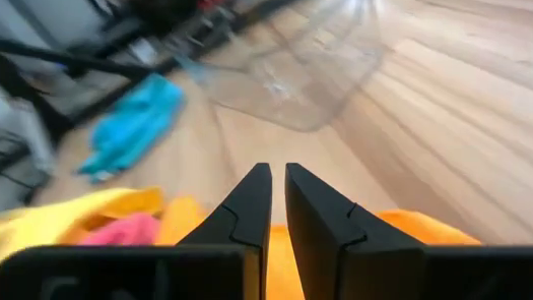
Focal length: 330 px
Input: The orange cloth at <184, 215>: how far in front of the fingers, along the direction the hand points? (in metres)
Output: Approx. 0.135 m.
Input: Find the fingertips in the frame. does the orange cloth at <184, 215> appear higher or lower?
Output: Lower.
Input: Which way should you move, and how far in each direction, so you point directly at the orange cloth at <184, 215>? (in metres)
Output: 0.067 m left, then 0.117 m down.
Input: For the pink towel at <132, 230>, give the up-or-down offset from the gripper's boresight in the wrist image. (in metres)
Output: 0.123 m down.
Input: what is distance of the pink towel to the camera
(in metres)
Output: Approx. 0.269 m.
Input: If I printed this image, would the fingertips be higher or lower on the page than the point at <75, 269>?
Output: Higher.
